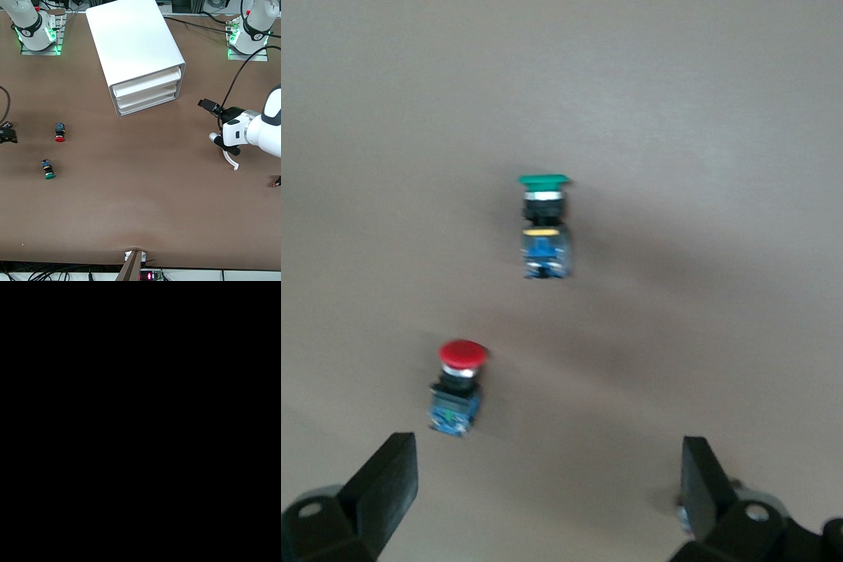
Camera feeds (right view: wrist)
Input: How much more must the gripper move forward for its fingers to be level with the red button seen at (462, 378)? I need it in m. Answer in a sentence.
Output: Along the tool axis, the red button seen at (462, 378) sits beyond the tool tip by 0.214 m.
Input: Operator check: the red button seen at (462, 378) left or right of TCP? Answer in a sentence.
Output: To reach the red button seen at (462, 378), the hand has to go left.
